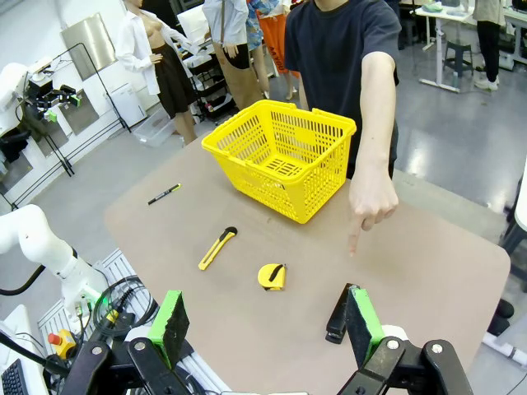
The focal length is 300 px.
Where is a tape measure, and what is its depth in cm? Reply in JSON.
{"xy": [272, 275], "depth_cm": 64.2}
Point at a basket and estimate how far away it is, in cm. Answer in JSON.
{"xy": [282, 154], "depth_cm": 95.5}
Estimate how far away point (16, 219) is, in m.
0.67
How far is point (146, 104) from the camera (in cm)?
386.3
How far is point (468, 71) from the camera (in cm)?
289.5
